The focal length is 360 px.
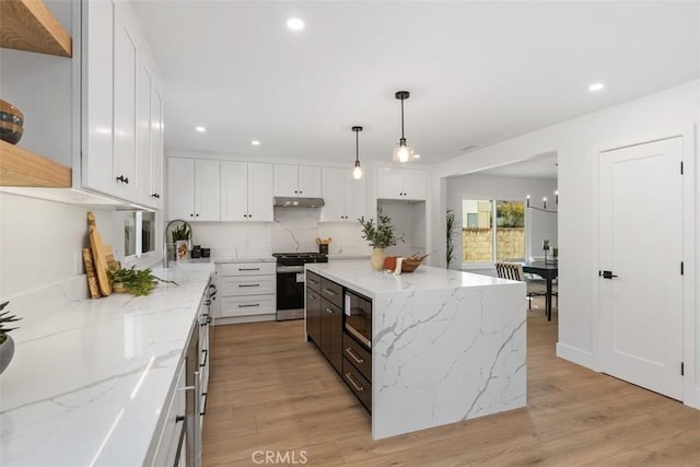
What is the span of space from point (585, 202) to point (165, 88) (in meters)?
3.86

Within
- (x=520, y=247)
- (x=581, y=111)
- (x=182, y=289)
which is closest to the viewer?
(x=182, y=289)

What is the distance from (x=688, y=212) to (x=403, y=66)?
2397 mm

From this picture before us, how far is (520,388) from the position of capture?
8.38 feet

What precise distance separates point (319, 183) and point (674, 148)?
4132mm

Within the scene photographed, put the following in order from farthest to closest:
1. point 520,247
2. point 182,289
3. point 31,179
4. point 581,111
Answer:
point 520,247 > point 581,111 > point 182,289 > point 31,179

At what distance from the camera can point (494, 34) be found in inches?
80.9

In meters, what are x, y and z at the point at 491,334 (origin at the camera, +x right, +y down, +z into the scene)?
(0.97, 0.69, 2.46)

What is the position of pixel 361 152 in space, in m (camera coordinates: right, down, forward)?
(0.16, -1.15, 5.11)

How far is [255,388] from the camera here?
9.59 ft

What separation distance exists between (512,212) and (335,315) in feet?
18.6

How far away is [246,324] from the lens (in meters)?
5.05

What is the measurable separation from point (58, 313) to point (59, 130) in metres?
0.85

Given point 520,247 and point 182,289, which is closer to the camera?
point 182,289

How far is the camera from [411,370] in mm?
2252

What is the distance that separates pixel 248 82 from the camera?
2.73 metres

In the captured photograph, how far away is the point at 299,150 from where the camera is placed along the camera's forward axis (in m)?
4.96

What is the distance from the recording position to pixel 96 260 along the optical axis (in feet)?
6.28

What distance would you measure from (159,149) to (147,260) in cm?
158

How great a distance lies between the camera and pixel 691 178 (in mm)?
2658

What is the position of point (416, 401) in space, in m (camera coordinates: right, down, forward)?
(0.42, 1.07, 2.27)

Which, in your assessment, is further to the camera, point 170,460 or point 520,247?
point 520,247

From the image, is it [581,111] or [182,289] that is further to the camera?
[581,111]
